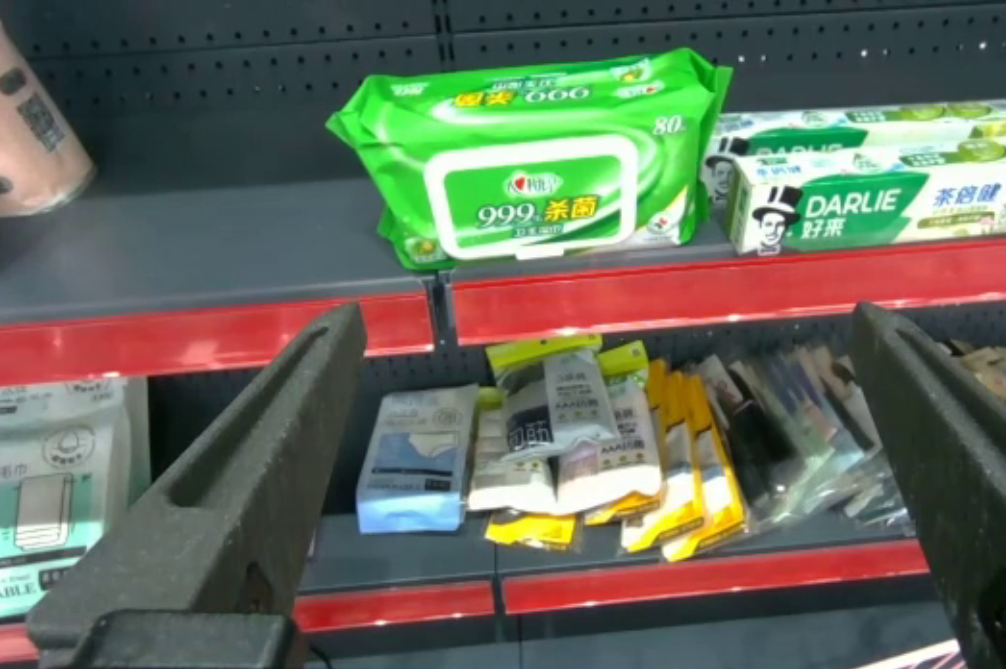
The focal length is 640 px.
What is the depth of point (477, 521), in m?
0.728
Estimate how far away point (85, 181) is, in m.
0.487
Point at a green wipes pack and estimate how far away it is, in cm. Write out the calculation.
Pixel: (531, 162)
Edge pixels: (372, 175), (704, 147)
Size in the image = √((704 - 372)² + (175 - 147)²) = 333 px
Actual size ≈ 18.0 cm
Depth = focal length × actual size / size in the image = 640 × 18.0 / 333 = 34.6 cm
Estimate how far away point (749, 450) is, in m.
0.756
